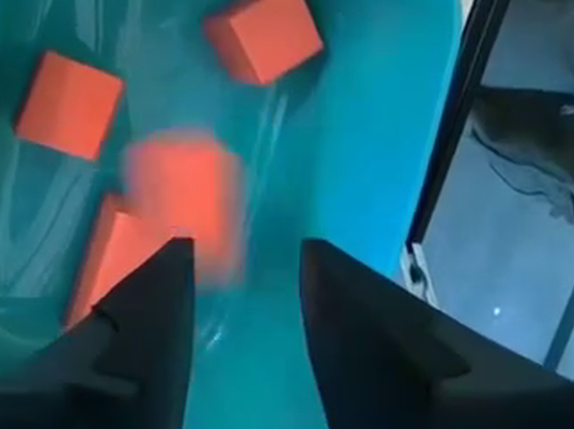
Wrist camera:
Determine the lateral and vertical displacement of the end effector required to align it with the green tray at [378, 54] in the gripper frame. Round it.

right by 5 centimeters, then up by 2 centimeters

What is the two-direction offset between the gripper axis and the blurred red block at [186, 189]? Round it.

left by 2 centimeters, then down by 4 centimeters

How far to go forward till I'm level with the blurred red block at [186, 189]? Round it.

13 centimeters

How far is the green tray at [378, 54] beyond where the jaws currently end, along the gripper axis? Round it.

12 centimeters

